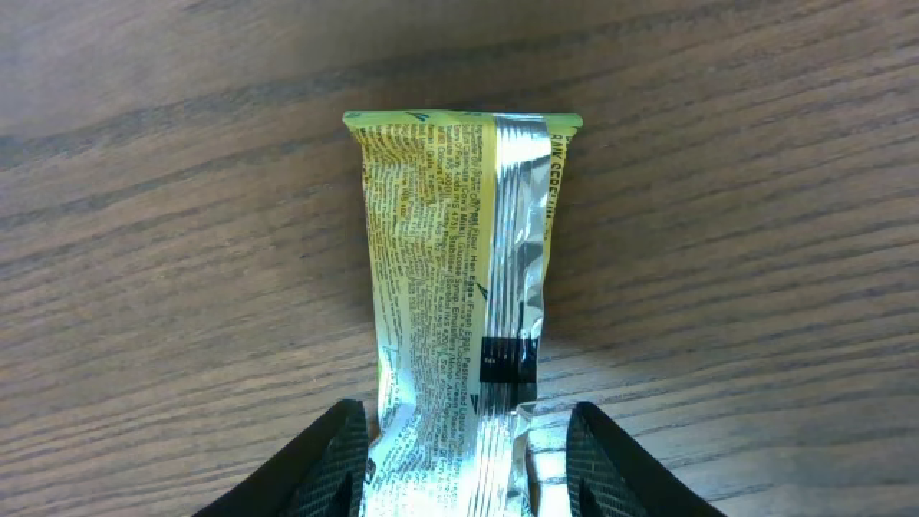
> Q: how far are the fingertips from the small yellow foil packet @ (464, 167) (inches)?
2.1
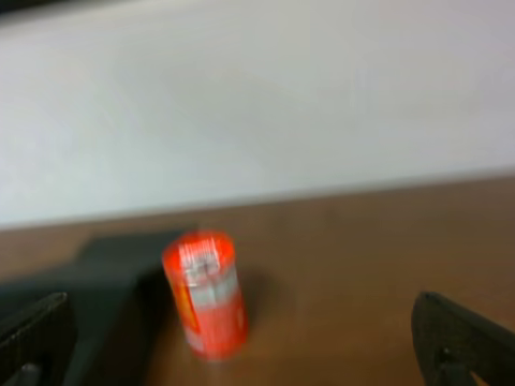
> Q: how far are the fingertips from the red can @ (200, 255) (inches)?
10.1
